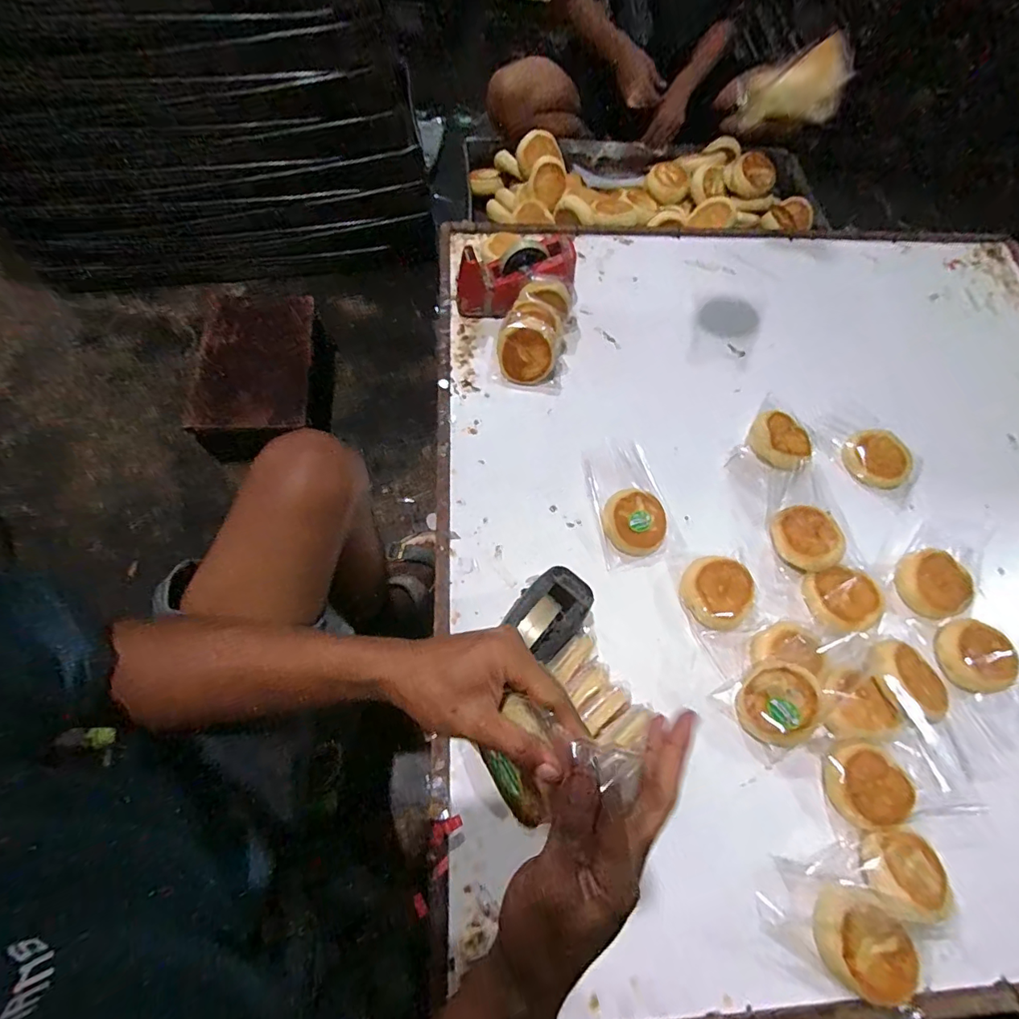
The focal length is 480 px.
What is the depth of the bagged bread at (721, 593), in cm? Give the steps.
Edges: (679, 593), (755, 593)
True size ≈ 10.7 cm
Apparent size = 755 − 679 = 76 px
Depth = focal length × true size ÷ apparent size = 480 × 10.7 ÷ 76 = 67.6 cm
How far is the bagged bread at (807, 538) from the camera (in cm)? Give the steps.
Edges: (770, 538), (845, 538)
True size ≈ 11.2 cm
Apparent size = 845 − 770 = 75 px
Depth = focal length × true size ÷ apparent size = 480 × 11.2 ÷ 75 = 71.7 cm
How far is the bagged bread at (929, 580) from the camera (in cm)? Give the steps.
Edges: (893, 583), (974, 583)
True size ≈ 11.7 cm
Apparent size = 974 − 893 = 81 px
Depth = focal length × true size ÷ apparent size = 480 × 11.7 ÷ 81 = 69.3 cm
